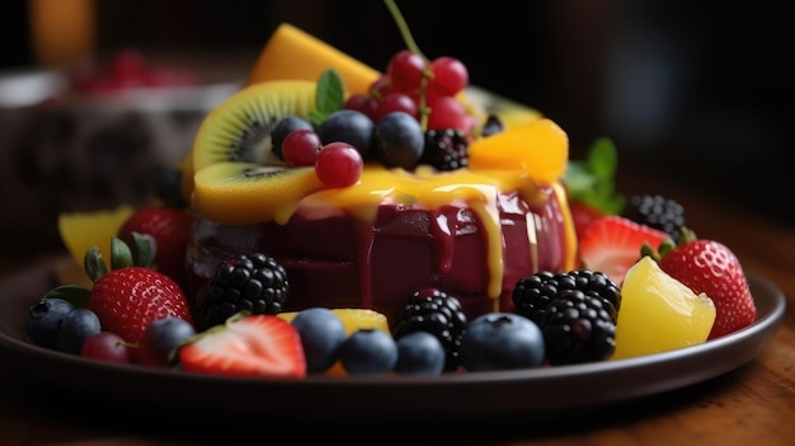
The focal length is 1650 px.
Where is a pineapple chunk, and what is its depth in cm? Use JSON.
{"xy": [659, 313], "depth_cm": 42.2}
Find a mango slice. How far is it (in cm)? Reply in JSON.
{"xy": [307, 60], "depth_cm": 51.2}
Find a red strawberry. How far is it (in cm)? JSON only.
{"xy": [247, 348], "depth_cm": 38.6}
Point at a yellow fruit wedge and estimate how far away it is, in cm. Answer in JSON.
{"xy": [252, 192], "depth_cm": 44.8}
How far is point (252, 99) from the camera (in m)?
0.490
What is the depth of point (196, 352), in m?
0.386
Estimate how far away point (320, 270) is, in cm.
44.6
